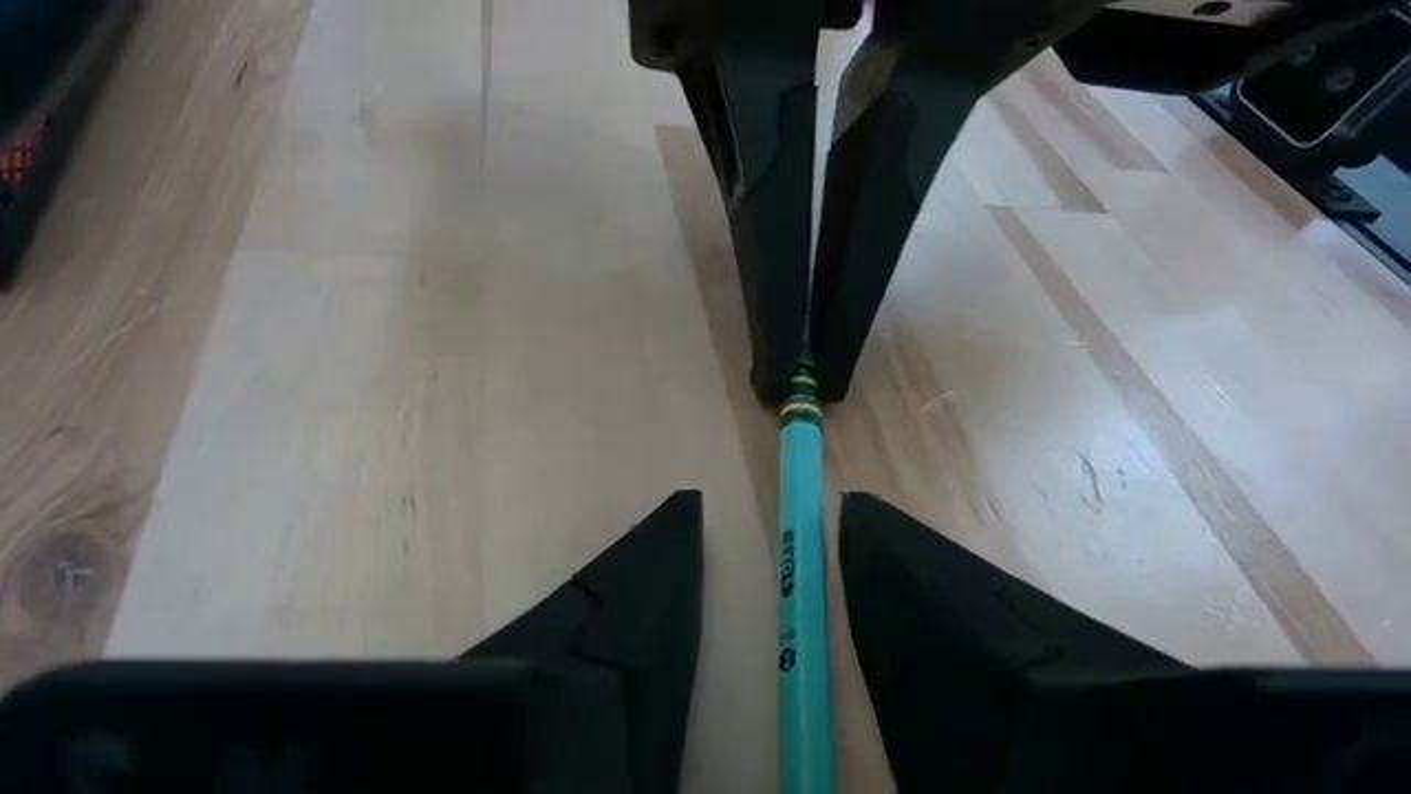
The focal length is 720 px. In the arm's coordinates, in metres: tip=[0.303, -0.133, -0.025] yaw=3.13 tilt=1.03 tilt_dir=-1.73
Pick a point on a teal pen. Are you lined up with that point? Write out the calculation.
Teal pen: at (805, 687)
Going straight down, the gripper lands at: (776, 528)
Error right in the image ≈ 0.000 m
Error up in the image ≈ -0.026 m
Image right, in the arm's axes = (cos(yaw), sin(yaw)) = (cos(3.13), sin(3.13)) = (-1.000, 0.012)
Image up, in the arm's axes = (-sin(yaw), cos(yaw)) = (-0.012, -1.000)
Move = error right × image right + error up × image up = 0.000 × (-1.000, 0.012) + (-0.026) × (-0.012, -1.000) = (0.000, 0.026) m
Goal = tip + move = (0.303, -0.133) + (0.000, 0.026) = (0.303, -0.107) m
Distance to move = √(0.000² + 0.026²) = 0.026 m
Lined up (within 0.02 m)? 0.026 ≥ 0.02, so no
